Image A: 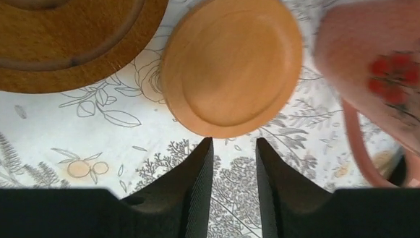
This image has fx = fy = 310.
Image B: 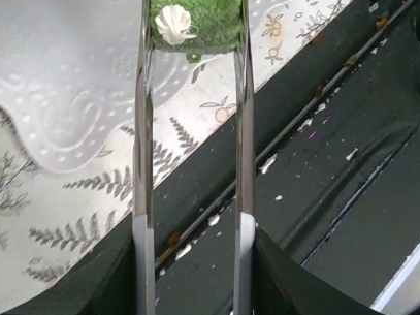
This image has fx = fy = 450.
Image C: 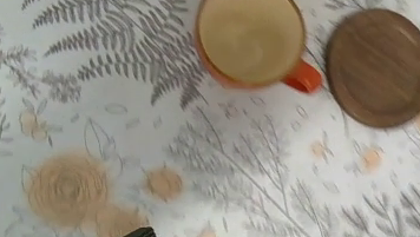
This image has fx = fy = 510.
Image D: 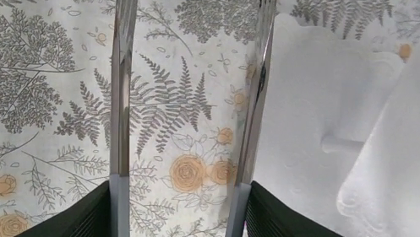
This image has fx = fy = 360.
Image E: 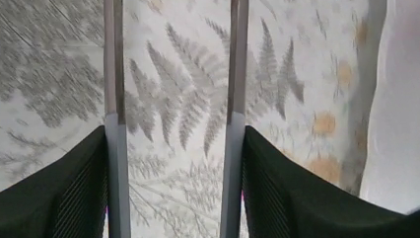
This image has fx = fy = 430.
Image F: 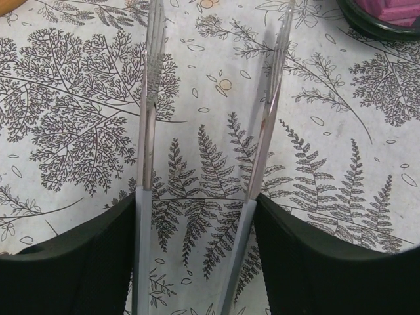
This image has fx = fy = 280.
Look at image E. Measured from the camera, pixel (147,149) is 32cm away.
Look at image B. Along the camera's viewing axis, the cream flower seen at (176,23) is 17cm out.
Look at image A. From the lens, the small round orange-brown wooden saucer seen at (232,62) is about 18cm away.
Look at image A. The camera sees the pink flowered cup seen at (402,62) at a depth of 13cm.
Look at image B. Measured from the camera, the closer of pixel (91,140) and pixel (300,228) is pixel (91,140).
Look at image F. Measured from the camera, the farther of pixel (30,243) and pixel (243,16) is pixel (243,16).
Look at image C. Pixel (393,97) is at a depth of 36cm.
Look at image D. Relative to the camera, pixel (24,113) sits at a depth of 31cm.
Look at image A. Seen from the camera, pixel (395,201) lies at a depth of 3cm.
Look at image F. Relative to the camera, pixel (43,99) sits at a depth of 17cm.
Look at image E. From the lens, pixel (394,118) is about 35cm away.
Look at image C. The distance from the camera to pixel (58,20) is 34cm.
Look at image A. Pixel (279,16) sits 17cm from the camera.
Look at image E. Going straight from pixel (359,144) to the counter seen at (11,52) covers 28cm.
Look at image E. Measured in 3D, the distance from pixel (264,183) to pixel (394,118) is 28cm.
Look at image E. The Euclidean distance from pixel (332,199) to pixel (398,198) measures 30cm.
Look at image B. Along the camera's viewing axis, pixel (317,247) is 28cm out.
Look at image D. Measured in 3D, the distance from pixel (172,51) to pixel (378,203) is 23cm.
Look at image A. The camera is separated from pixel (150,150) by 19cm.
